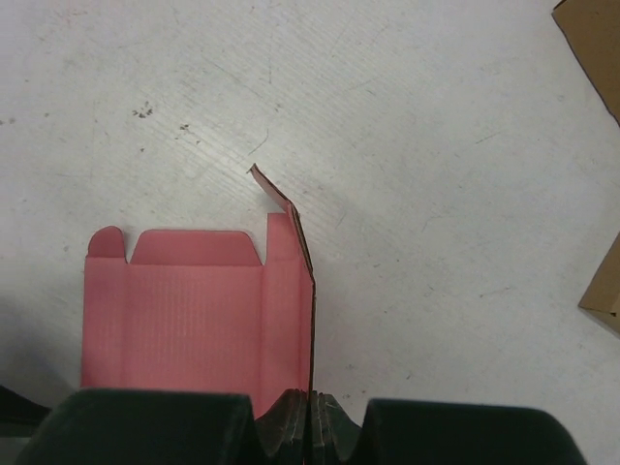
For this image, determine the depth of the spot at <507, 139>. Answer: Approximately 23.9 cm.
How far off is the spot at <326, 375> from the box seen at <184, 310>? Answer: Around 9.6 cm.
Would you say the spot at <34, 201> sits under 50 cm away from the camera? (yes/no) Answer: yes
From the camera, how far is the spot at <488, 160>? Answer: Maybe 23.8 cm.
